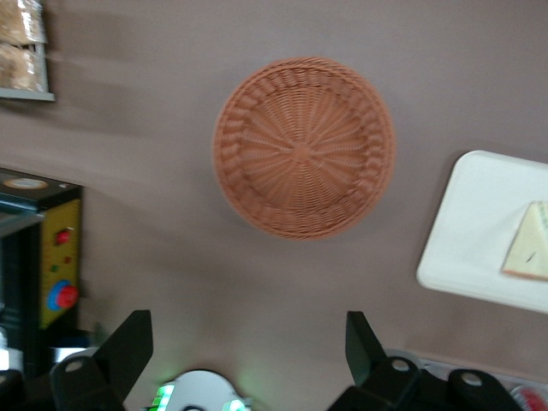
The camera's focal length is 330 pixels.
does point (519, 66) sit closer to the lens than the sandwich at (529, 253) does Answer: yes
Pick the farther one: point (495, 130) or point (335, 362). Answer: point (335, 362)
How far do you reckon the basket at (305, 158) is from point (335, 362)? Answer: 44.1 cm
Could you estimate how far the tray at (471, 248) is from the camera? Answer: 61.6 cm
